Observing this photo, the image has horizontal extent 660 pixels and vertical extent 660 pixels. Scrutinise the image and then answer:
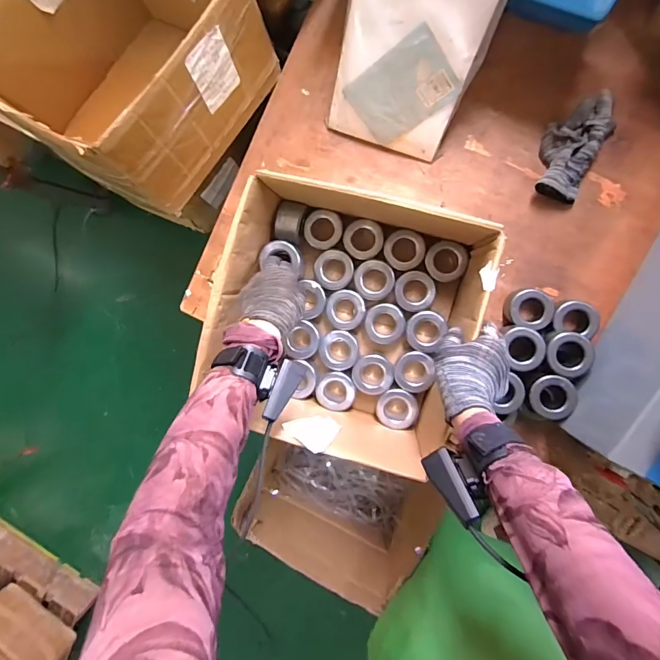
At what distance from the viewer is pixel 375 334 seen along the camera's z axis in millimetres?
607

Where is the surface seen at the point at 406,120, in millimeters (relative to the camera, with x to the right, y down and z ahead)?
(113, -314, 564)

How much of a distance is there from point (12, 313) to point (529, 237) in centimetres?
188.5

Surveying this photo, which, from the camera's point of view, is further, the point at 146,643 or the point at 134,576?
the point at 134,576

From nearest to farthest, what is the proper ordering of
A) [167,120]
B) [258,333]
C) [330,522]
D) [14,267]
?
[258,333]
[167,120]
[330,522]
[14,267]

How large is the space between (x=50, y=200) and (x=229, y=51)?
123.7 cm

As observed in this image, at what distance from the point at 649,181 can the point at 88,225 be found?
1.616 metres

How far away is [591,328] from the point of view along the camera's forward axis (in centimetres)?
57.3

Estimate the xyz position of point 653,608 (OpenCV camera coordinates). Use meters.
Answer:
(0.188, 0.160, 0.248)

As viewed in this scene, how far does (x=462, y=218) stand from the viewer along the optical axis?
455 millimetres

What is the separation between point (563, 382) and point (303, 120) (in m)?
0.555

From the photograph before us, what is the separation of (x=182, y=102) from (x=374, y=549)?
83.6 centimetres

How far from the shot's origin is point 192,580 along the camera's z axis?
0.295m

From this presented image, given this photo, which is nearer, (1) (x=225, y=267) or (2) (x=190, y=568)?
(2) (x=190, y=568)

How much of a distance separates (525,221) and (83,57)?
77.7 centimetres

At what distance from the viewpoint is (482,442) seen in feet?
1.210

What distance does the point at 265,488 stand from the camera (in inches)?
33.63

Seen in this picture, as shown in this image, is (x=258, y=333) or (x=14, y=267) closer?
(x=258, y=333)

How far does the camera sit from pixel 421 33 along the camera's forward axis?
48.1 cm

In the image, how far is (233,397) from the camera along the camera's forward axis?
0.399 m

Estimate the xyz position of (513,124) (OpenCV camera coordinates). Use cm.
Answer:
(27.9, -31.7, 58.3)

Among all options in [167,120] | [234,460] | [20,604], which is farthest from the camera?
[20,604]

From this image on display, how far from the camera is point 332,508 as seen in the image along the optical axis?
885 millimetres
